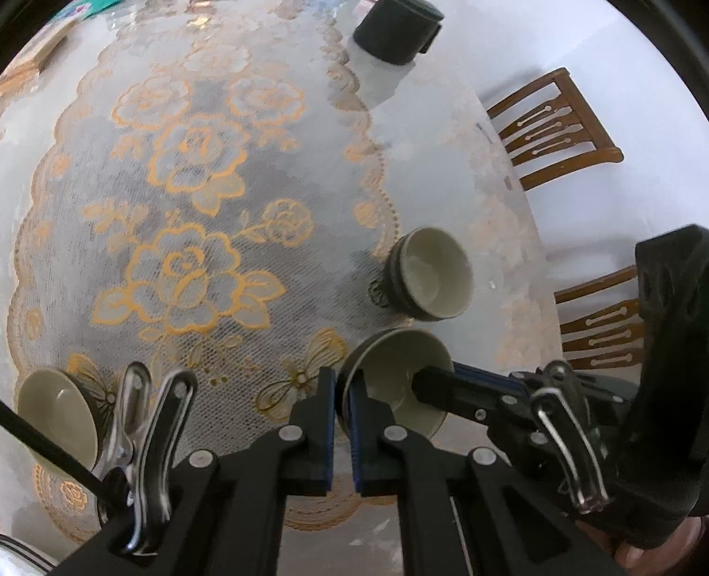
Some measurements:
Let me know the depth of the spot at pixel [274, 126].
The depth is 7.8 inches.
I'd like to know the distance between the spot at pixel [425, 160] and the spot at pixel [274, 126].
Approximately 5.9 inches.
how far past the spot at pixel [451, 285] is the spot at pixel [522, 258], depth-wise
Just about 4.4 inches.
